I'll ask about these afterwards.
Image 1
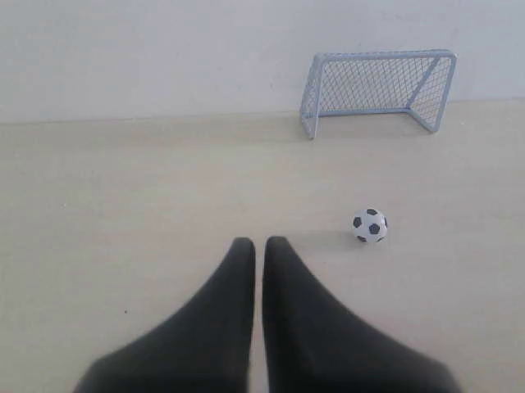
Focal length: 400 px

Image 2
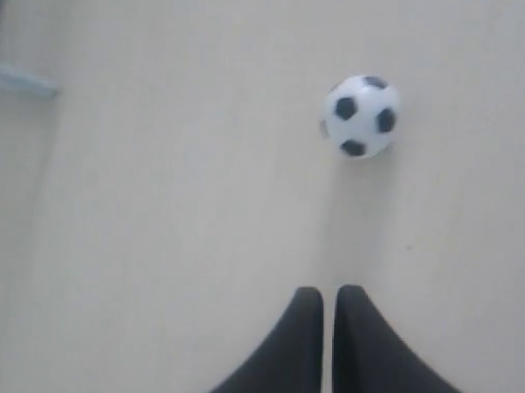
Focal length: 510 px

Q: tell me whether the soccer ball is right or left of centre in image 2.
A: right
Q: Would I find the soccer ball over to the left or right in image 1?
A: right
